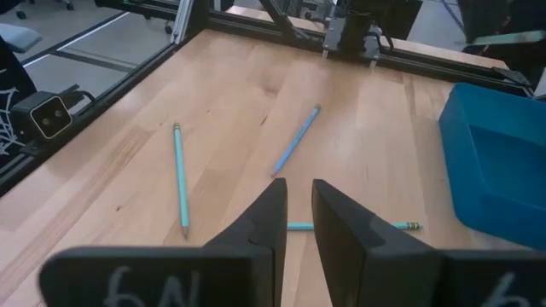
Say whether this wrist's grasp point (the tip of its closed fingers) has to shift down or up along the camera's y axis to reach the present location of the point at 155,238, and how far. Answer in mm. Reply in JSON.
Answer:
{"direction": "down", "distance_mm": 70}

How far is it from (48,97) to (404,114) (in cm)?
53.6

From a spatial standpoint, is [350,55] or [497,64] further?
[497,64]

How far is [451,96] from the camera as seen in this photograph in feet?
1.47

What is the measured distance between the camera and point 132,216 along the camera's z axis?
294 millimetres

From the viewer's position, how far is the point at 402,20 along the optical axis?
2.17 metres

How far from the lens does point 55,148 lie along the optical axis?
1.141 feet

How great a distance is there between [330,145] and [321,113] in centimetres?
7.9

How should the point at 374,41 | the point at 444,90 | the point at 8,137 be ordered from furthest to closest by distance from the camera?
the point at 374,41 > the point at 444,90 > the point at 8,137

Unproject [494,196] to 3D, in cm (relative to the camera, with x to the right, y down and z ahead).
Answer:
(23.5, 4.8, 28.9)

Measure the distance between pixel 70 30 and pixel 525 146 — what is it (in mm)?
3238

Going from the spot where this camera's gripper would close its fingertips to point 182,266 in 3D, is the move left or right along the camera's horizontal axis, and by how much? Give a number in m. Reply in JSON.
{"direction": "left", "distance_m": 0.022}

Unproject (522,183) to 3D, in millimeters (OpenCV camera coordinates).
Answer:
(363, 47, 395)

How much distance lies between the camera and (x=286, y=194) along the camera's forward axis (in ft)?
0.30

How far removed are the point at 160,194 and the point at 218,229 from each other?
84 mm

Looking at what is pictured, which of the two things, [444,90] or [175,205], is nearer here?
[175,205]

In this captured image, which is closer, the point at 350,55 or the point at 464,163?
the point at 464,163

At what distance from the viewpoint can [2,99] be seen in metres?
0.37

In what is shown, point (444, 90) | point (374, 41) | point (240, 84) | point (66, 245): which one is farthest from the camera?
point (374, 41)

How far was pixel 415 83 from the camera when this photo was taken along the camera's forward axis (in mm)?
577

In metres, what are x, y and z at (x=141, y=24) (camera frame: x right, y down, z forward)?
(-1.318, -1.270, 2.730)

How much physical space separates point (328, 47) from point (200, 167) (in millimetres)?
418

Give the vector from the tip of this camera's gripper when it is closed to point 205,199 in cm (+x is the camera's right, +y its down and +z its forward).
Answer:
(-8.9, 3.8, 21.0)

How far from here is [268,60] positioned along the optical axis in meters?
0.58

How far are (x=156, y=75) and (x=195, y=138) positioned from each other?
0.630 feet

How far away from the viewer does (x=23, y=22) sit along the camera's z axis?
8.227 feet

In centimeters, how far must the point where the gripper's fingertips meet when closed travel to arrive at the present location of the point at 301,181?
24.9
